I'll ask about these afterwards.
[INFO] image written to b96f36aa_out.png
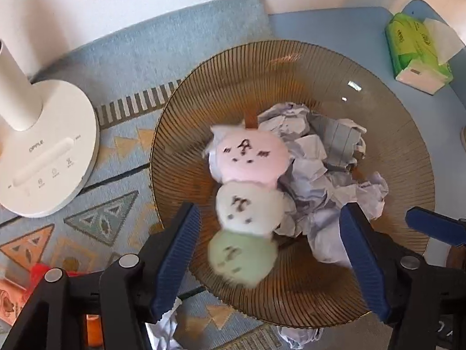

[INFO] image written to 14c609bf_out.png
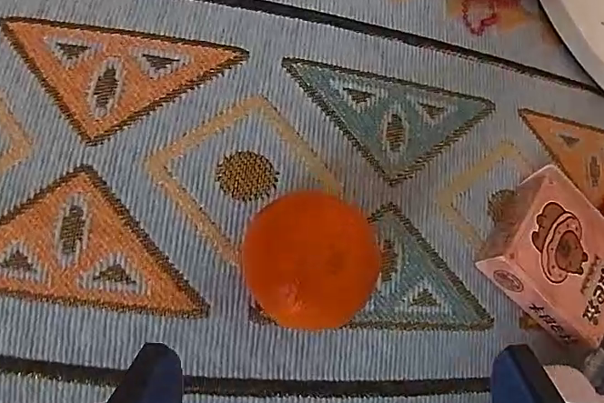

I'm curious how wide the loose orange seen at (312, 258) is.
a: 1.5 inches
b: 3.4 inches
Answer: a
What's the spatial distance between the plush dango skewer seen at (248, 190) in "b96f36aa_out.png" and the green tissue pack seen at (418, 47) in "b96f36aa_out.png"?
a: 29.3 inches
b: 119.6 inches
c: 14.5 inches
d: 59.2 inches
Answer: c
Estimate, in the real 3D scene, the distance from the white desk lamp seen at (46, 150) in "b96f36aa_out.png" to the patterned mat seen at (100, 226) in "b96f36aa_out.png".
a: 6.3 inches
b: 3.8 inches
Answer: b
